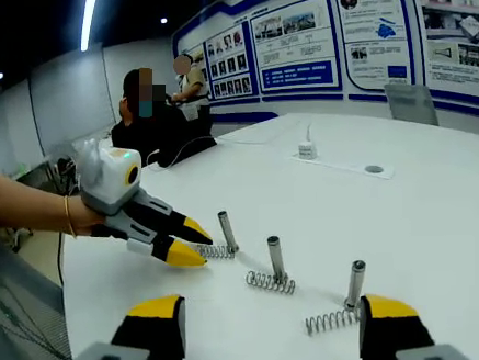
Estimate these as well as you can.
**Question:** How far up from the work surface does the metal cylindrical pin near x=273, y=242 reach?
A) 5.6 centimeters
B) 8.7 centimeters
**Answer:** A

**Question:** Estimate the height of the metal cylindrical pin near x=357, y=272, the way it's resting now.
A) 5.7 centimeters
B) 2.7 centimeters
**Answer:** A

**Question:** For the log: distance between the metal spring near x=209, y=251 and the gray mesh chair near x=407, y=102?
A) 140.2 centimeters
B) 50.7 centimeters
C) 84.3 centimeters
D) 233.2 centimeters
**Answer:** A

